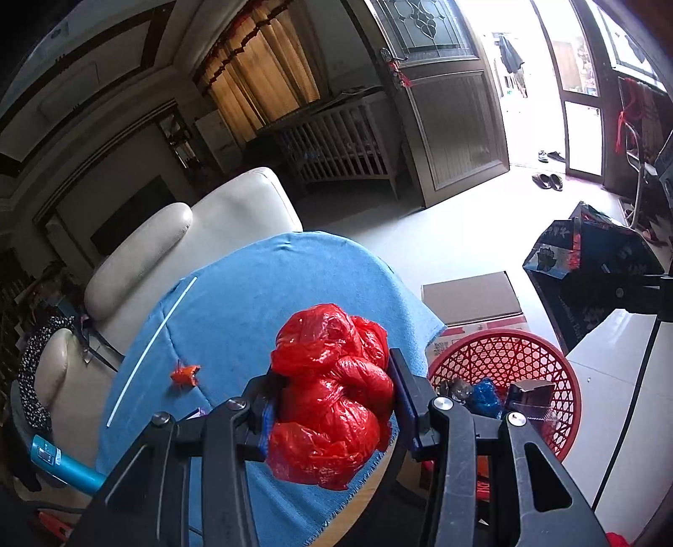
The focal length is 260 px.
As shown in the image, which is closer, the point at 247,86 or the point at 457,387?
the point at 457,387

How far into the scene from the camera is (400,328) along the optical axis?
1.130 ft

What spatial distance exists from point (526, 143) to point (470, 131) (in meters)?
1.21

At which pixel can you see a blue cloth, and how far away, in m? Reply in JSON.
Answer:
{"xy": [274, 295], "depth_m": 0.520}

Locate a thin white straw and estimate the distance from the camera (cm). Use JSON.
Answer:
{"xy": [149, 346], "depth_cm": 59.3}

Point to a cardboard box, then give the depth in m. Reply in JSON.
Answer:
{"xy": [470, 299], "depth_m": 0.527}

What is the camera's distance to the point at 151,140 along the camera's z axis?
306.2cm

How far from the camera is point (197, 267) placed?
0.81 meters

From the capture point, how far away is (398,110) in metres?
1.22

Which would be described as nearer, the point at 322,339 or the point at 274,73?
the point at 322,339

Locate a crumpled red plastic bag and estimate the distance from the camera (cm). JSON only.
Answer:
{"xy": [332, 391], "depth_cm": 8.3}

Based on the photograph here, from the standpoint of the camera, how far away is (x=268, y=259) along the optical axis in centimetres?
64.4

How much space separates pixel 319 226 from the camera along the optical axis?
2081 mm

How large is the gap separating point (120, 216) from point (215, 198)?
391.9cm

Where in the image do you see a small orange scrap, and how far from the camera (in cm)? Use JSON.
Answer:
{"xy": [185, 373], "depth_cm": 41.1}

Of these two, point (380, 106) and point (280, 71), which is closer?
point (380, 106)

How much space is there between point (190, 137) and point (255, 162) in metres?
1.59

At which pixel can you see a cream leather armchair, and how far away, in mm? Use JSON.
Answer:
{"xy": [219, 236], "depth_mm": 834}

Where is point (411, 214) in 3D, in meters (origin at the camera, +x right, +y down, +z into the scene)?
(0.517, -0.510, 1.678)

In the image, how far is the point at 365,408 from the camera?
3.30 inches

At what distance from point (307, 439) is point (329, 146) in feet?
7.48

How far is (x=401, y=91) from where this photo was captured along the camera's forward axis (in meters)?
1.14

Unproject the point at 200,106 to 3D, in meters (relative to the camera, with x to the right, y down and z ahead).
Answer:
(-2.456, -3.320, 3.337)
